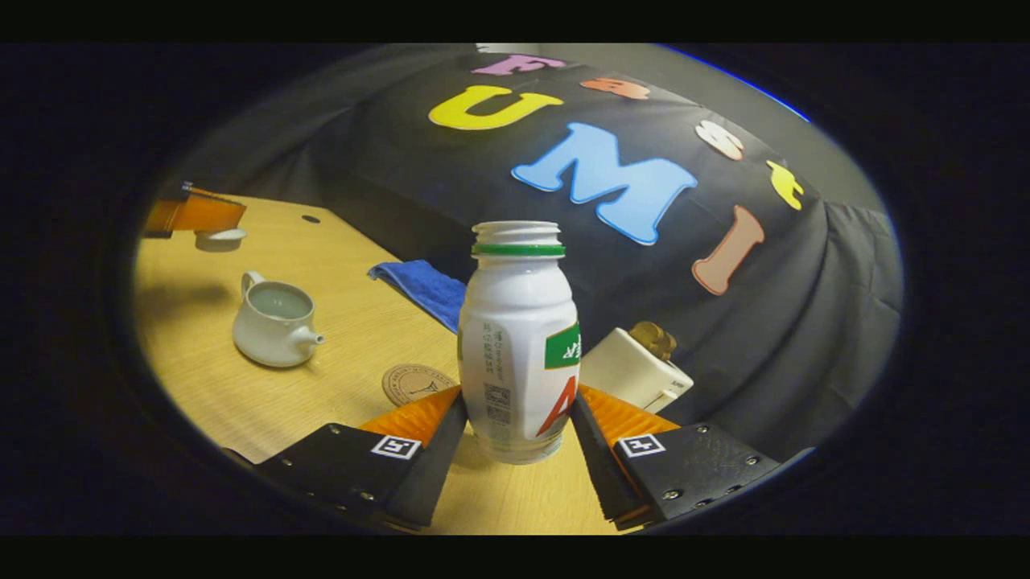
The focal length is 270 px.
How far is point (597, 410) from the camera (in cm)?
11.1
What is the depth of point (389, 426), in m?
0.09
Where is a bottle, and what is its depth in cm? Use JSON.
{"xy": [520, 344], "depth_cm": 9.8}
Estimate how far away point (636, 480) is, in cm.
5.6
